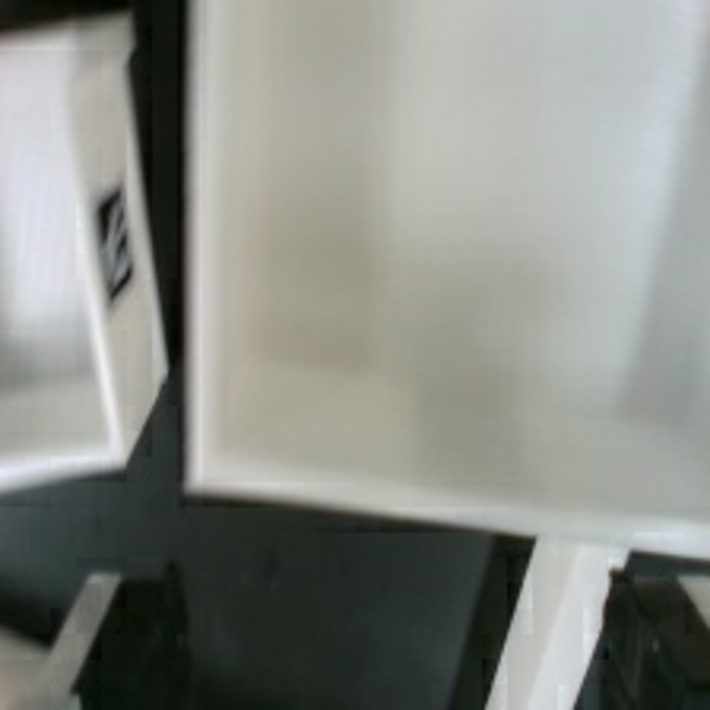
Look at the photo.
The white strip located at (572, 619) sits 9in from the camera.
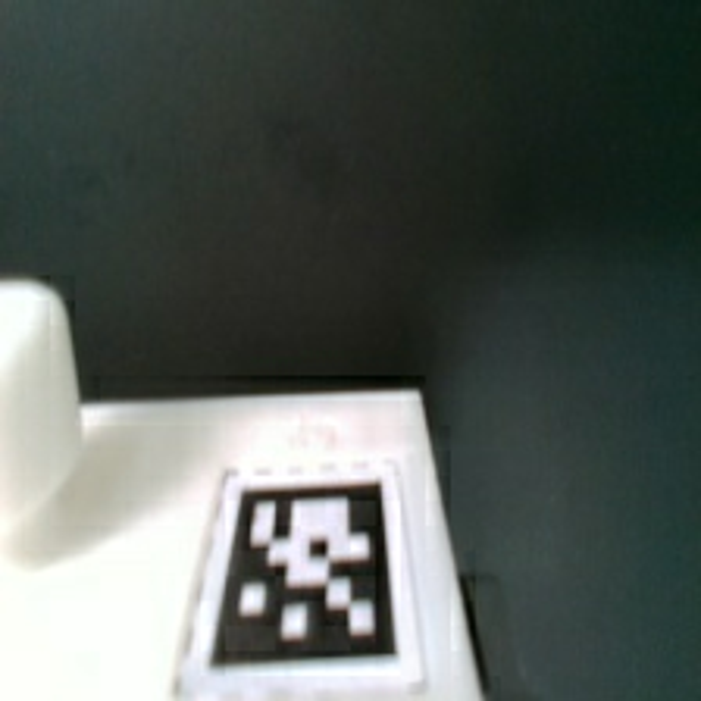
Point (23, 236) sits 4in from the camera.
